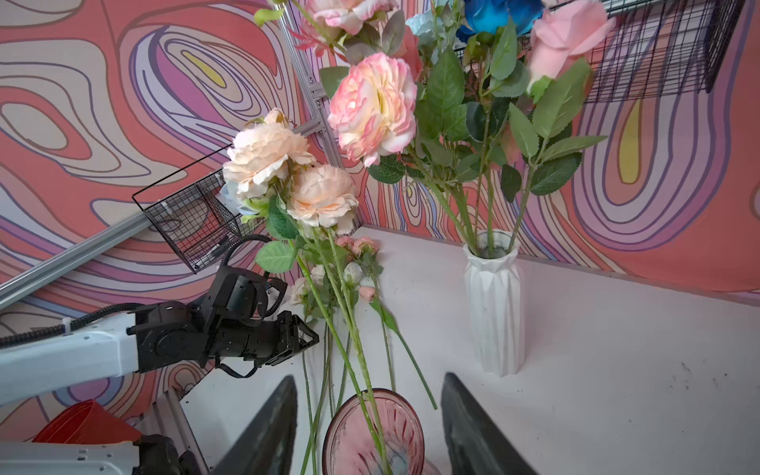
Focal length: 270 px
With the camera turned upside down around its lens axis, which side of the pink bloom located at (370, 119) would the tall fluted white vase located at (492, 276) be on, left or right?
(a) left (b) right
a

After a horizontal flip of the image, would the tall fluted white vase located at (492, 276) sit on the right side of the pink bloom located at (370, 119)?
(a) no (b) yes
a

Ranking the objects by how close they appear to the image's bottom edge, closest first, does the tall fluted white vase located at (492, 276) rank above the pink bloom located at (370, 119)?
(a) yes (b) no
a

